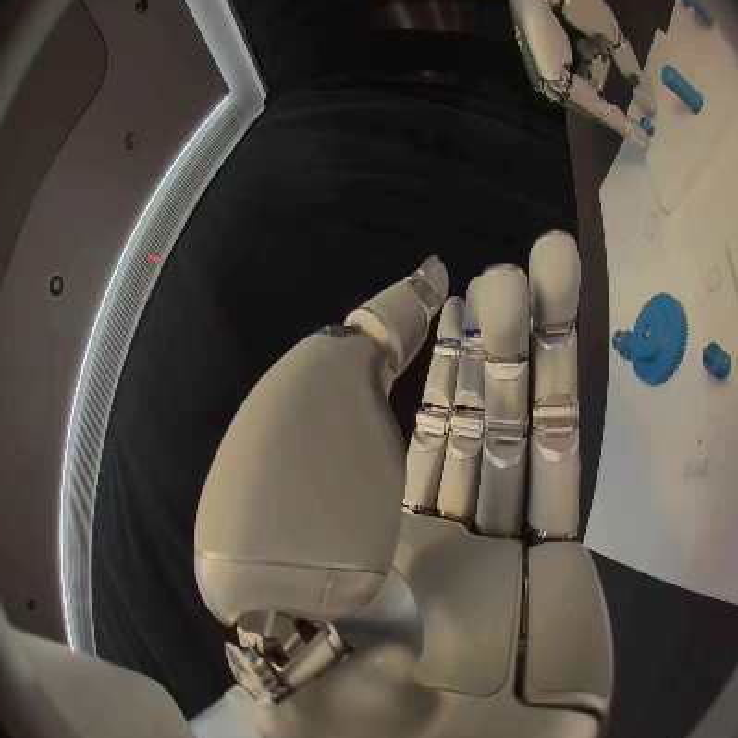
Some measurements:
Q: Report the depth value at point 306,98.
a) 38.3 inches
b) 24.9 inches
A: a)
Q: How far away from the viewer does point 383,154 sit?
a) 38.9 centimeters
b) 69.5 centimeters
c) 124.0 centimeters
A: b)
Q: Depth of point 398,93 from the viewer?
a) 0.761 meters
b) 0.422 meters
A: a)
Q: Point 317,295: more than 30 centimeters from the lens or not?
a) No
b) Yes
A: b)
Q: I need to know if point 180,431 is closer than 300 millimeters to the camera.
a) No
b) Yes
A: a)
